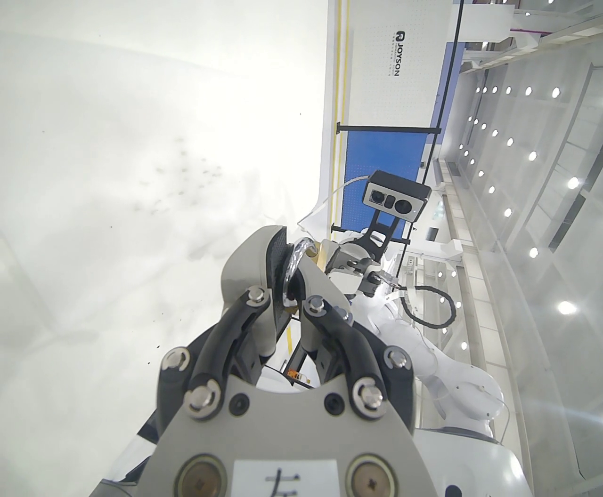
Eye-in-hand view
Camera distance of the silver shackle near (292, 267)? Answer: 5.2 in.
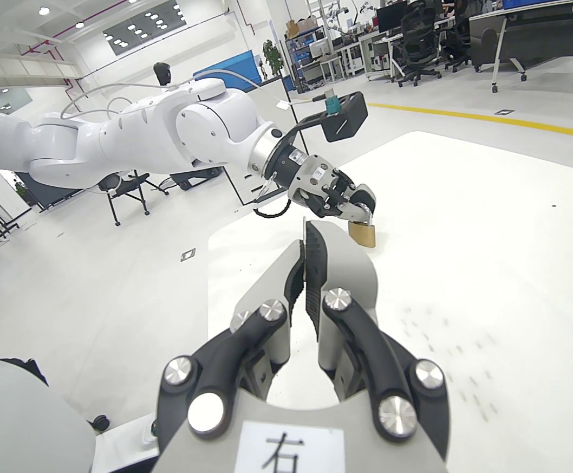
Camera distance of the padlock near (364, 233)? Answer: 14.7 in.
